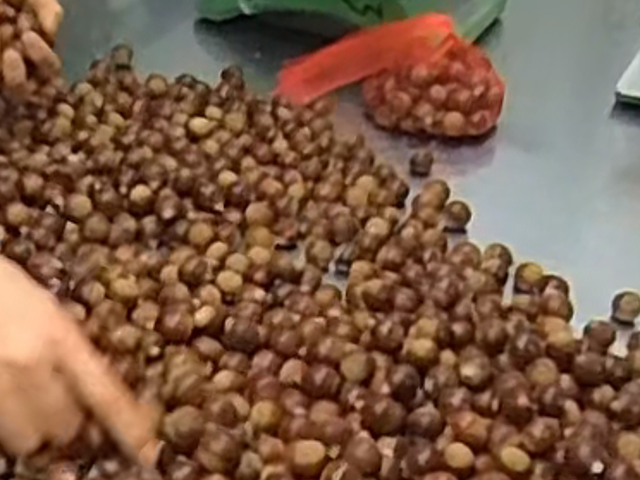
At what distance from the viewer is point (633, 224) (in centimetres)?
102.4

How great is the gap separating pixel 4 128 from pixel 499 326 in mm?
453

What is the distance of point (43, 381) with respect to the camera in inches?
23.22

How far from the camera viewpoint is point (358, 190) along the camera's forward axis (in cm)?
86.2

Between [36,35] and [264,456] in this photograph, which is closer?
[264,456]

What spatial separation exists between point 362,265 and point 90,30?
3.072ft

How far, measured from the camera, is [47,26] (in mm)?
832

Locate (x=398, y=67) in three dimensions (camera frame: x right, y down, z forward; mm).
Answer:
(72, -158, 986)

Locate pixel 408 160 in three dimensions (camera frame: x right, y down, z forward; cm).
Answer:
(7.7, -6.8, 92.5)

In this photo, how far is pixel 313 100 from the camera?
1.005 meters

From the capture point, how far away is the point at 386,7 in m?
1.049

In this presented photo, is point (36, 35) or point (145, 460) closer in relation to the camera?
point (145, 460)

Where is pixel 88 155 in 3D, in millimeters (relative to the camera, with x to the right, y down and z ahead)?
(-185, -67, 853)

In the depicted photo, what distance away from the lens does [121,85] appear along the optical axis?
973 millimetres

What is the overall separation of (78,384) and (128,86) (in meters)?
0.444

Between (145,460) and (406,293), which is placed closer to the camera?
(145,460)

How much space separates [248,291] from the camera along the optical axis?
74.2 centimetres

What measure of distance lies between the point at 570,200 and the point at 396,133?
19.0 cm

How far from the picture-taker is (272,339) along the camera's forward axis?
70.4 cm

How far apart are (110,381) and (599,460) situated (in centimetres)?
28.6

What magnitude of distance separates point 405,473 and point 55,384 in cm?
20.9
